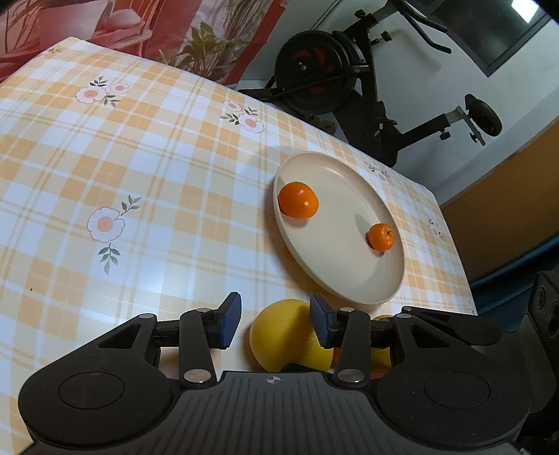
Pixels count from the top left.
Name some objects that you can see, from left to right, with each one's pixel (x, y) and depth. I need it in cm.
- black exercise bike: [316, 72]; 109.9 cm
- beige plate: [331, 246]; 27.9 cm

